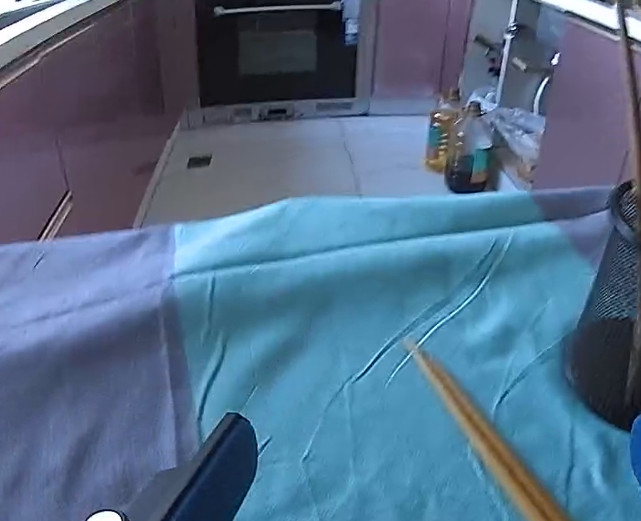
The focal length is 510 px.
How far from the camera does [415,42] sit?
221.2 cm

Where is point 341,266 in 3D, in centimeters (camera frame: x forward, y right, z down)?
(28.4, 1.2, 0.3)

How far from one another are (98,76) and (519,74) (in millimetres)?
1334

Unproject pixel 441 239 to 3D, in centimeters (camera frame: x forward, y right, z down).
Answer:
(30.4, 7.3, -1.3)

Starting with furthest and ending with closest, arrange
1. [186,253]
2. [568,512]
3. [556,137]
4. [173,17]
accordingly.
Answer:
[173,17], [556,137], [186,253], [568,512]

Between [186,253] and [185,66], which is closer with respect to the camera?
[186,253]

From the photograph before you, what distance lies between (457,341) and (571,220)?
15.1 centimetres

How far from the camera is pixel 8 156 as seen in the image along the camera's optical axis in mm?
736

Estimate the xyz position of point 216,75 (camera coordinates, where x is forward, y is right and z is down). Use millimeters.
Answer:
(2250, -515, -846)

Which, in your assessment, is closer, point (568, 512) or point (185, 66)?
point (568, 512)

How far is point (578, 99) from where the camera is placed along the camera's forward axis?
116.0cm

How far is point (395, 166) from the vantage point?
199.7 cm

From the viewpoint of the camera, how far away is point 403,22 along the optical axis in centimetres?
214.8

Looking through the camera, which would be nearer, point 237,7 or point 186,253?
point 186,253

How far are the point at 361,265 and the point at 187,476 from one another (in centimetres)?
20.6

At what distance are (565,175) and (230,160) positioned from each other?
132.2 centimetres

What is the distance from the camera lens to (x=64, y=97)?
97.9cm

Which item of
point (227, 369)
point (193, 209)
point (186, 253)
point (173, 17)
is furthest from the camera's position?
point (173, 17)

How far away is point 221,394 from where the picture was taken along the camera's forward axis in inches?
8.80

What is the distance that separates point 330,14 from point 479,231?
2104 mm

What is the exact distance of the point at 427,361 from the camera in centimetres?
23.6

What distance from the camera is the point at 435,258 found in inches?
11.43
